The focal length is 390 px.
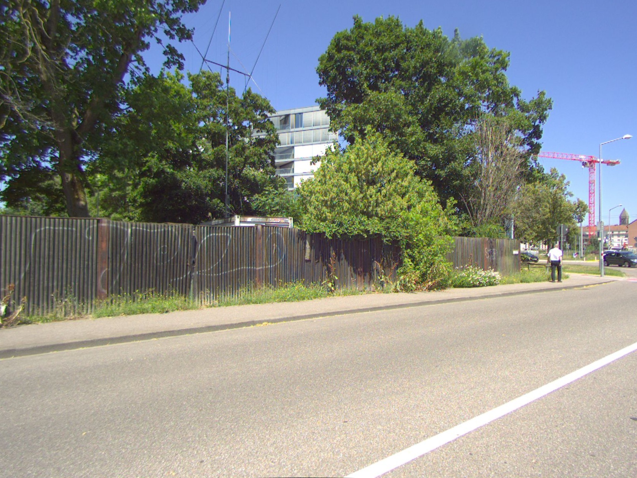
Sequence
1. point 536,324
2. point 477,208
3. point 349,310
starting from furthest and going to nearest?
point 477,208, point 349,310, point 536,324

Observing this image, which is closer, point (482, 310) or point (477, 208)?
point (482, 310)

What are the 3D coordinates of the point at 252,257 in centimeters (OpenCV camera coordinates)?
(-186, 49, 1092)

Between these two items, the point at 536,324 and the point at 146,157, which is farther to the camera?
the point at 146,157

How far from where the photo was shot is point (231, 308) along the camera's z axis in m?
9.15

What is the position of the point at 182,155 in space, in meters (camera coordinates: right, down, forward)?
(-10.30, -6.05, 29.37)

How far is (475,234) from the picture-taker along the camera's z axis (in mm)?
18160

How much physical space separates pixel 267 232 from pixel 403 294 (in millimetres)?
4515

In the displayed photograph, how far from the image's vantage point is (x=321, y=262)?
12430 mm

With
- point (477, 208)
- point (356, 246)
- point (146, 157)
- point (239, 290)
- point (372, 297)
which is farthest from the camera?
point (146, 157)

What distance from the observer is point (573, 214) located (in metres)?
35.1

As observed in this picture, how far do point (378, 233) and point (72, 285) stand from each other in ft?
30.7

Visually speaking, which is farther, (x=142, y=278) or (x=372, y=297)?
(x=372, y=297)

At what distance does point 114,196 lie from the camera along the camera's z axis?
43967mm

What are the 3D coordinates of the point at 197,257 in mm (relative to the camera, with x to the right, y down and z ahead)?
(-3072, 460, 9866)

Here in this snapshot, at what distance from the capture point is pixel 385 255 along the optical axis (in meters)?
14.4

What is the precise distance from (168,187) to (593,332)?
27024 mm

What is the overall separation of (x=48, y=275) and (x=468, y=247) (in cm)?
1587

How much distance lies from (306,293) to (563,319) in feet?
20.7

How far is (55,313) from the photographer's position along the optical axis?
7.81 m

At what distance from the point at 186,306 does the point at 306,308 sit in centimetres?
288

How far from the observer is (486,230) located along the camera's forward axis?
1912 cm

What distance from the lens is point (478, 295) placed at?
43.4 ft
